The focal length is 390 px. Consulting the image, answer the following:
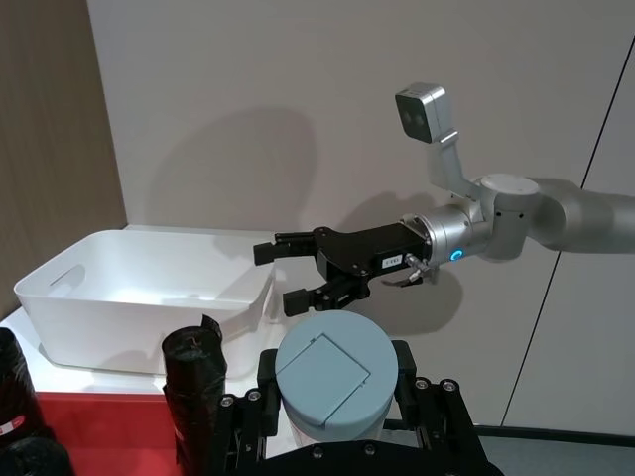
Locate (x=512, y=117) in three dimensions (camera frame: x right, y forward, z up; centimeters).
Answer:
(39.2, 78.8, 23.4)

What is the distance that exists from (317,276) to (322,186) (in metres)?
0.216

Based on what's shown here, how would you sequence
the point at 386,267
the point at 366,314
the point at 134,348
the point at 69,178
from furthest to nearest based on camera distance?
the point at 366,314 → the point at 69,178 → the point at 134,348 → the point at 386,267

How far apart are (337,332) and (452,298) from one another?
33.84 inches

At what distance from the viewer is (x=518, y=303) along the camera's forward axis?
959mm

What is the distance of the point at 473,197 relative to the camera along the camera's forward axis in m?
0.374

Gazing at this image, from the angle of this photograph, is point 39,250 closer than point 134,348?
No

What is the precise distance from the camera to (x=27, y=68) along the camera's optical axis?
1.979ft

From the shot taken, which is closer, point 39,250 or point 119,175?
point 39,250

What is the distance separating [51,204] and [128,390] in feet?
1.277

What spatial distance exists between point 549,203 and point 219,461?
0.385m

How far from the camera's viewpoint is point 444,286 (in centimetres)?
94.7

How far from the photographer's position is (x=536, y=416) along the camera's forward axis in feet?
3.630

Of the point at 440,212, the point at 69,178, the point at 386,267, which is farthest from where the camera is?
the point at 69,178

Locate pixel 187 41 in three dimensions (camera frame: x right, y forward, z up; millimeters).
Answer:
(-258, 757, 374)

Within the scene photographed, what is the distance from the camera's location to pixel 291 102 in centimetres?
79.4

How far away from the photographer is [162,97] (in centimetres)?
80.3

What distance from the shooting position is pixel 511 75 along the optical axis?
2.485 feet

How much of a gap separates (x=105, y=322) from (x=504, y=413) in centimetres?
108.6

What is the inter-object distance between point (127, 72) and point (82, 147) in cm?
17.8

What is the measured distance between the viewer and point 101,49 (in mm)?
769

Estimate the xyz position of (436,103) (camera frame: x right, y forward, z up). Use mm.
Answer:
(91, 304, 101)

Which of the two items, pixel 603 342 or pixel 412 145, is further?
pixel 603 342
